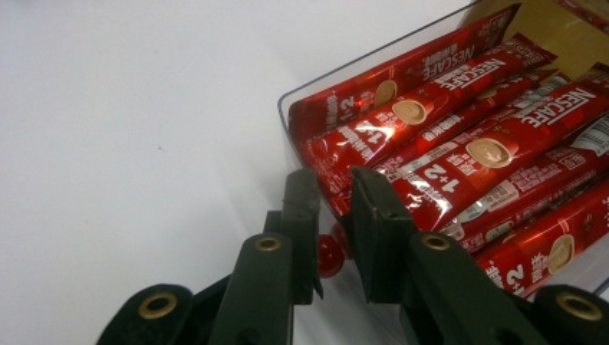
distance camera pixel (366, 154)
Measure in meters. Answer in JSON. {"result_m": 0.136}
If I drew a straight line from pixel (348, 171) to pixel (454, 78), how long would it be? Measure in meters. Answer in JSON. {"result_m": 0.078}
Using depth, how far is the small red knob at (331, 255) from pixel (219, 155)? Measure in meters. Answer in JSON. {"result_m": 0.110}
